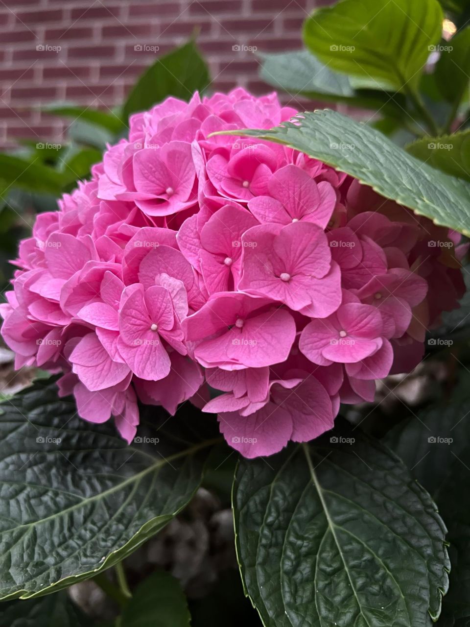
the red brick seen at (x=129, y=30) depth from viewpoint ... 2.663 meters
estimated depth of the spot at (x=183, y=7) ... 2.641 meters
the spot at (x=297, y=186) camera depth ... 0.732 meters
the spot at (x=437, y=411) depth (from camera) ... 0.916 meters
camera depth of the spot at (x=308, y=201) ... 0.730 meters
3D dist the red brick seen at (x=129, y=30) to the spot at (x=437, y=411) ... 2.127 meters
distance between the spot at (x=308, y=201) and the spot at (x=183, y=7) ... 2.132 meters
